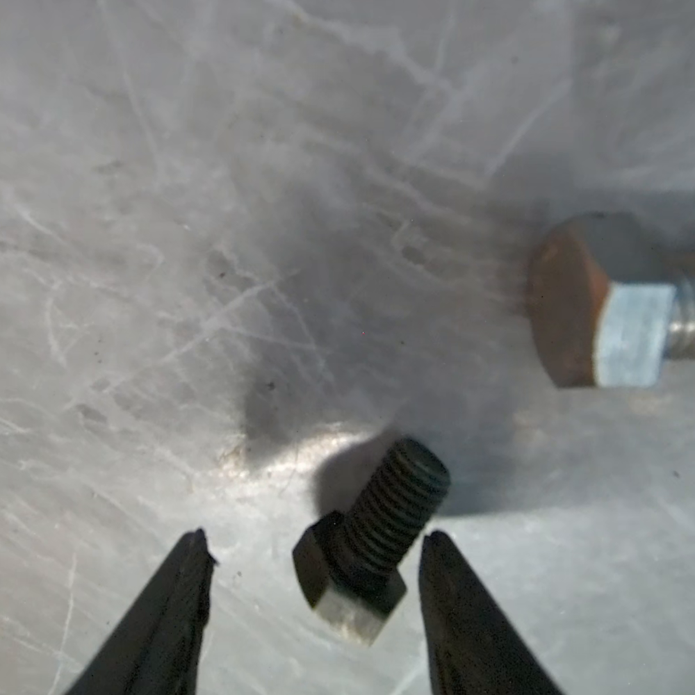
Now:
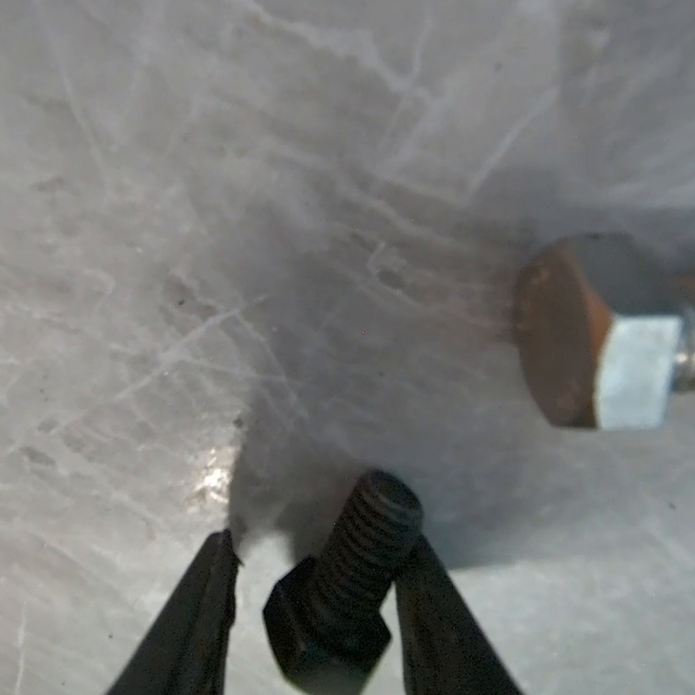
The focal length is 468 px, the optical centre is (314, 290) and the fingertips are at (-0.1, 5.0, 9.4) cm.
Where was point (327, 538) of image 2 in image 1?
[357, 494]
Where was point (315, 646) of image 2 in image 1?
[342, 586]
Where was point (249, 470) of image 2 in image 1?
[280, 430]
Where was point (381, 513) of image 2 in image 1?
[414, 475]
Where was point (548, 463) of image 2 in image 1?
[557, 429]
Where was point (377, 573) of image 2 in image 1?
[404, 528]
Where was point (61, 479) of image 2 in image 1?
[111, 434]
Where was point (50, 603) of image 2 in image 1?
[98, 548]
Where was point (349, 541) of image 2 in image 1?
[380, 496]
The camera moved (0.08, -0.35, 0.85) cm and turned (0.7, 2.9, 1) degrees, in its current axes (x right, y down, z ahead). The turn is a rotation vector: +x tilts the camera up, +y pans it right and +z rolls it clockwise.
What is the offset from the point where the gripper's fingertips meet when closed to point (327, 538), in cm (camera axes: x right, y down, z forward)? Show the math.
Match in image 1: (357, 494)
Lens distortion: small
Corrected for the turn = (357, 494) rotated by (-0.7, -2.9, -1) degrees = (337, 500)
Parallax in y = 500 − 538 = -38 px
Pixels from centre = 500 − 290 = 210 px
Depth = (focal length × move down − pixels from centre × move ahead) / parallax = (468 × (-0.35) − 210 × 0.85) / (-38) = (-163.8 − 178.5) / (-38) = -342.3 / (-38) = 9.0 cm
Right of the camera ≈ 0.2 cm
Down from the camera ≈ 4.5 cm
From the fingertips = (right, down, depth) − fingertips = (0.2, 4.5, 9.0) − (-0.1, 5.0, 9.4) = (0.3, -0.5, -0.4) cm
Would closing now pinch that exact spot? yes
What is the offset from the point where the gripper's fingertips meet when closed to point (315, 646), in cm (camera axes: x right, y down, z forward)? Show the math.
Match in image 1: (342, 586)
Lens distortion: small
Corrected for the turn = (342, 586) rotated by (-0.7, -2.9, -1) degrees = (324, 593)
Parallax in y = 593 − 646 = -53 px
Pixels from centre = 593 − 290 = 303 px
Depth = (focal length × move down − pixels from centre × move ahead) / parallax = (468 × (-0.35) − 303 × 0.85) / (-53) = (-163.8 − 257.55) / (-53) = -421.35 / (-53) = 8.0 cm
Right of the camera ≈ 0.0 cm
Down from the camera ≈ 5.7 cm
From the fingertips = (right, down, depth) − fingertips = (0.0, 5.7, 8.0) − (-0.1, 5.0, 9.4) = (0.1, 0.7, -1.4) cm
Would closing now pinch that exact spot? yes
